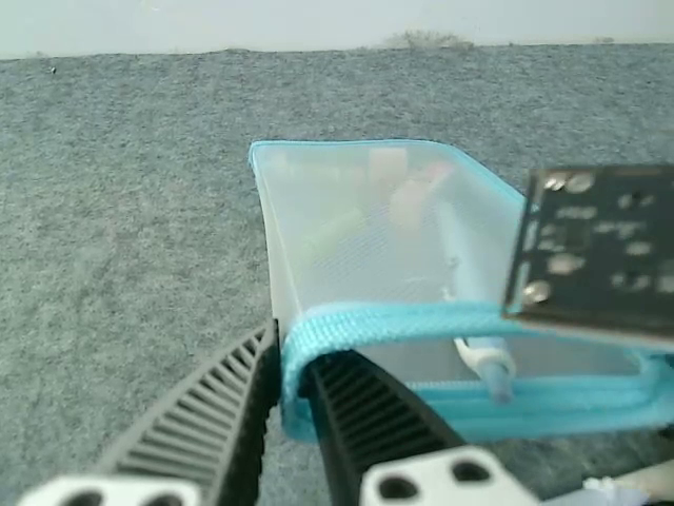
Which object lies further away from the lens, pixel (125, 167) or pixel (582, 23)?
pixel (582, 23)
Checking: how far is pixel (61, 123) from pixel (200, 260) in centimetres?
around 18.7 centimeters
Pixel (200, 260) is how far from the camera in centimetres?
around 25.9 centimeters
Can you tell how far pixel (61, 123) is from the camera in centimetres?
around 35.2 centimeters
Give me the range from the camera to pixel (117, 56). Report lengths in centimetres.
around 41.7 centimeters
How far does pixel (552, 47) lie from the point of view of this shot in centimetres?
around 39.5 centimeters
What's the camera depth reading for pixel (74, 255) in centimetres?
around 26.5 centimeters
